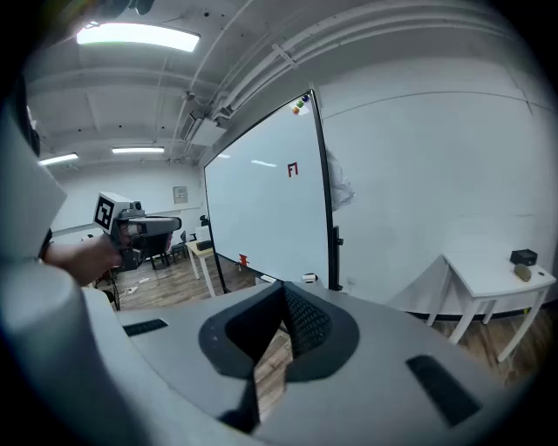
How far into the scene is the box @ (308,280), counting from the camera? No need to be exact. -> 20 inches
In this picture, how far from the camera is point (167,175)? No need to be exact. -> 143 inches
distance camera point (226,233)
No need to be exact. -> 41 inches
